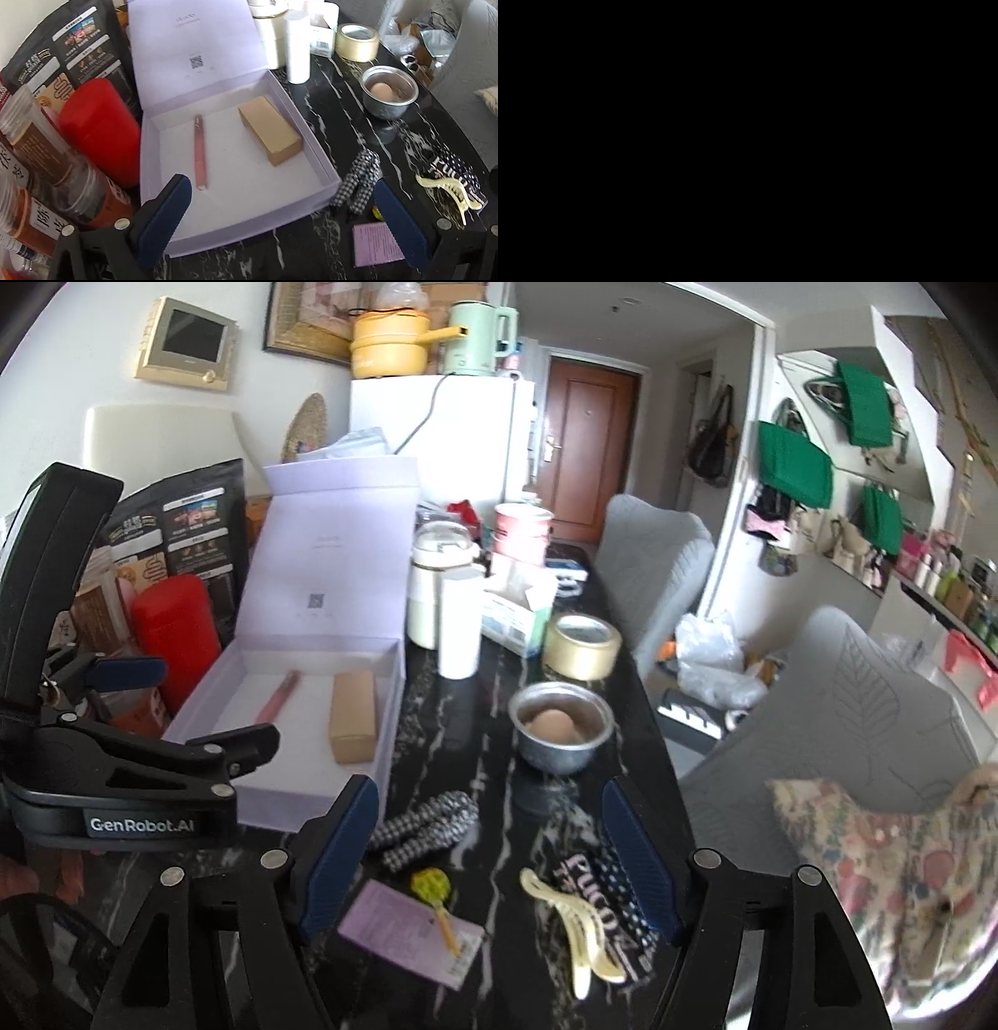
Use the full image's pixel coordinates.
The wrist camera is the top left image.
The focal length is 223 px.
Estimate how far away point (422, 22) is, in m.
1.556
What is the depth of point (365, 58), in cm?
45.0
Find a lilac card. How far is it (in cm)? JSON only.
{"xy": [376, 240], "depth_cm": 20.1}
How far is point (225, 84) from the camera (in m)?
0.346
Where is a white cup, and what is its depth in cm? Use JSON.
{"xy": [298, 47], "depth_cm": 36.7}
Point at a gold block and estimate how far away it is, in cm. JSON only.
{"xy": [270, 129], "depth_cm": 29.1}
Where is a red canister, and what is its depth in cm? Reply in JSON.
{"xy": [96, 128], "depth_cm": 19.7}
